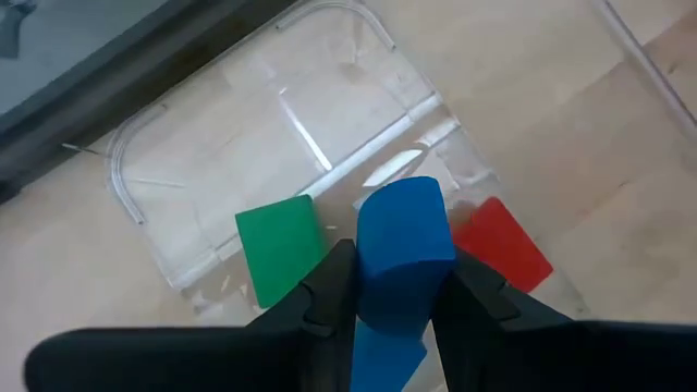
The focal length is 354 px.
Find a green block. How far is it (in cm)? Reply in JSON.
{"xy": [281, 250], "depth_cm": 13.1}
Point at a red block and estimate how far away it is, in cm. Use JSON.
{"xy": [501, 241], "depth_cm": 13.1}
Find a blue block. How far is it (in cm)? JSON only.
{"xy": [402, 245], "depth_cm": 8.3}
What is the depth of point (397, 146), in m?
0.159
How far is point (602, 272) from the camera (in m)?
0.156
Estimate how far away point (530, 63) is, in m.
0.161
